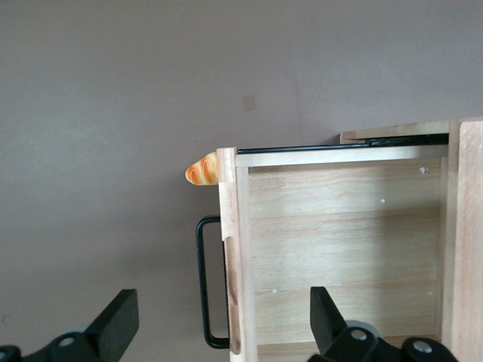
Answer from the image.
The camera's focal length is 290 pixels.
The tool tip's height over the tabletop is 17.2 in.
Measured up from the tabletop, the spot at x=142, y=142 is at 0.0 in.
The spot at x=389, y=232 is 8.2 in above the tabletop.
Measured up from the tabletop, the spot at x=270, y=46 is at 0.0 in.
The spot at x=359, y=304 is 8.1 in above the tabletop.
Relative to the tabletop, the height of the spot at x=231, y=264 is 11.8 in.
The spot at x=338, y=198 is 8.2 in above the tabletop.
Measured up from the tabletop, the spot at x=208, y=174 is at 1.4 in.
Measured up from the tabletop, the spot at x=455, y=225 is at 12.8 in.
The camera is 23.3 in above the tabletop.
